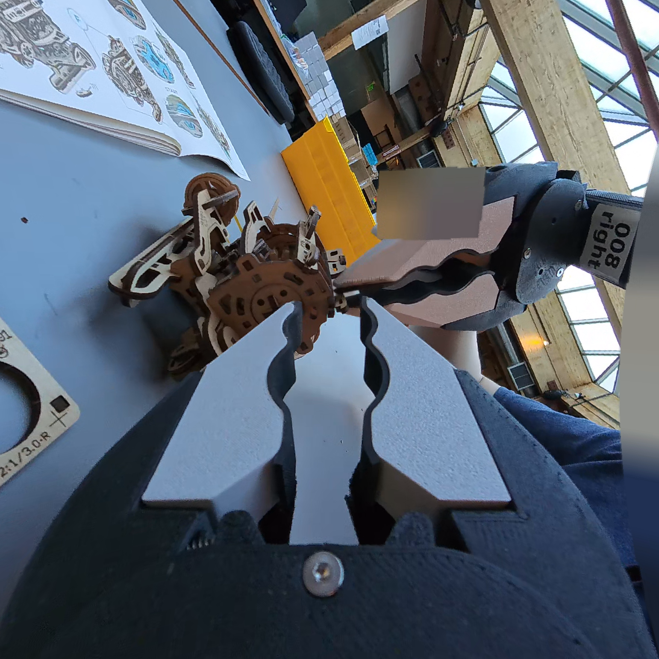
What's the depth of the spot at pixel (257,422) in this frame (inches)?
Roughly 3.1 in.
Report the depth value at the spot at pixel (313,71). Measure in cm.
Roughly 296.7 cm.
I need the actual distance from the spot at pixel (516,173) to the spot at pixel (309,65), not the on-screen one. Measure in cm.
Roughly 354.2 cm.
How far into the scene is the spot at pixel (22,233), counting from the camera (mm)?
Roughly 123 mm.
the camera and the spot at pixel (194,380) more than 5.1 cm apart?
Yes.
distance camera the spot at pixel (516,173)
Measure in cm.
Roughly 16.8 cm.
